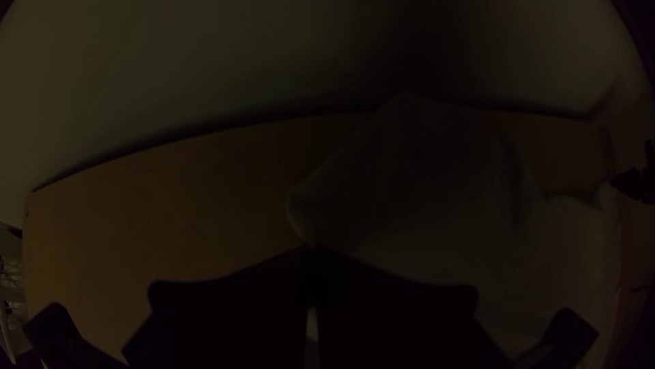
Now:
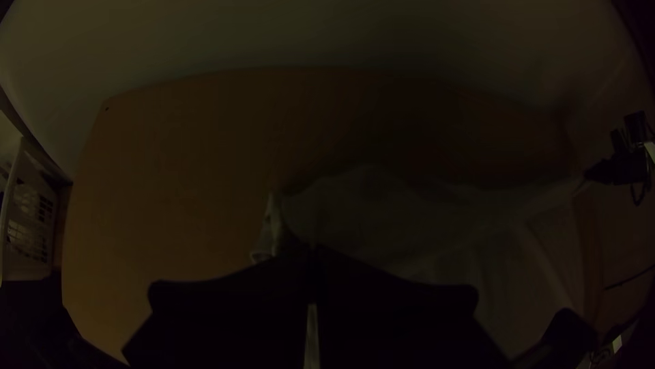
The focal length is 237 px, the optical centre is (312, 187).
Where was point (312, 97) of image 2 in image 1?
[268, 209]
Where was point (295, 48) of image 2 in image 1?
[226, 73]
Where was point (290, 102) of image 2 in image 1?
[221, 232]
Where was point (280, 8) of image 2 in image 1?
out of view
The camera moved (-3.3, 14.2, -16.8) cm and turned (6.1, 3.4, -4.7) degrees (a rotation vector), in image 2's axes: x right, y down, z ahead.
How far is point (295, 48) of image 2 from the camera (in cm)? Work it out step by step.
Match in image 1: (226, 73)
Lens distortion: too large to triangulate
Depth by eye ~ 30.7 cm
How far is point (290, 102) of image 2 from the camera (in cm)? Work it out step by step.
Match in image 1: (221, 232)
Lens distortion: too large to triangulate
Depth by eye ~ 28.7 cm
